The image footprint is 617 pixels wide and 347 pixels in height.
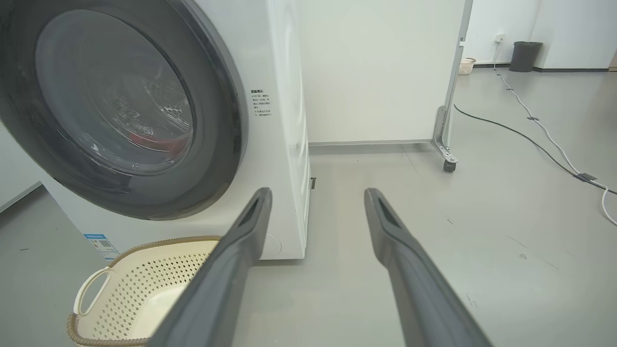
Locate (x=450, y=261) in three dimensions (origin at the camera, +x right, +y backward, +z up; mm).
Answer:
(365, -603, -230)

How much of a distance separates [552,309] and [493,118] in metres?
1.227

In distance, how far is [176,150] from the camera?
1.649 feet

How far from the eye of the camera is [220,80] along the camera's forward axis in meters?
0.330

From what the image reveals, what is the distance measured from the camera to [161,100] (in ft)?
1.454

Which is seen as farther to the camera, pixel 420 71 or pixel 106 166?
pixel 420 71

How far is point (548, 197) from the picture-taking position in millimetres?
768

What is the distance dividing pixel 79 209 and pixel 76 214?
2.4cm

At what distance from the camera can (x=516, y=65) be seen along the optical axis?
7.726ft

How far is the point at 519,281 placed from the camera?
53.7cm

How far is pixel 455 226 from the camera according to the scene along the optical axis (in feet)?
2.300

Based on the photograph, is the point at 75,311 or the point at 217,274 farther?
the point at 75,311

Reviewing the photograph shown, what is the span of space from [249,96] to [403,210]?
617mm

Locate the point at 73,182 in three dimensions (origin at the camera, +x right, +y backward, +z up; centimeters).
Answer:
(-46.6, -45.0, -1.9)

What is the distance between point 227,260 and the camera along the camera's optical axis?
7.0cm

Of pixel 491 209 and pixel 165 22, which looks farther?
pixel 491 209

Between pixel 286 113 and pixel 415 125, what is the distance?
787 millimetres

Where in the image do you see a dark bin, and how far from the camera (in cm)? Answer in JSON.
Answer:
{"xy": [526, 55], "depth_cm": 226.4}
